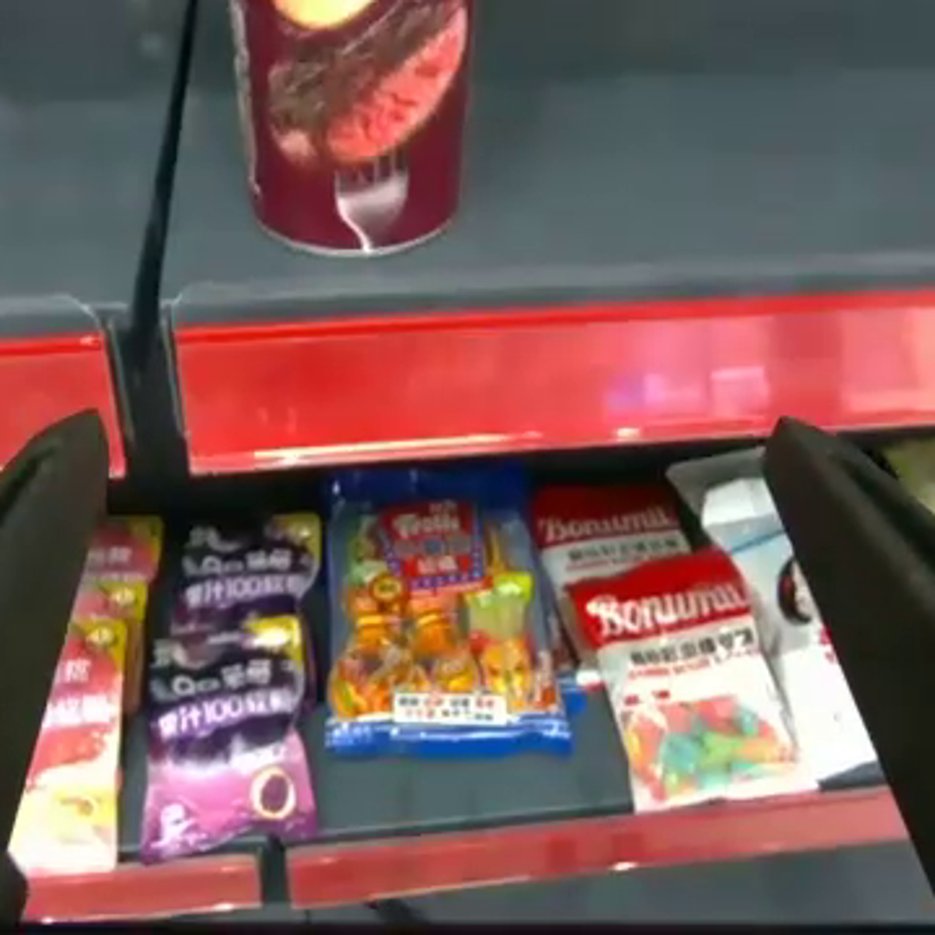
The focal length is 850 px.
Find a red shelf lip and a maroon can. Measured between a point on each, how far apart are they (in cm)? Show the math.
Red shelf lip: pixel (588, 364), depth ≈ 23.1 cm
Maroon can: pixel (349, 118), depth ≈ 21.7 cm
Gap in the image plane ≈ 8.9 cm
Depth gap = 23.1 - 21.7 = 1.4 cm
Total distance = sqrt(gap in the image plane^2 + depth gap^2) = sqrt(8.9^2 + 1.4^2) = 9.0 cm
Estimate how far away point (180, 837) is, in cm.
51.6
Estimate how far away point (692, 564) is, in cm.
61.8
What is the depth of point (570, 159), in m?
0.28
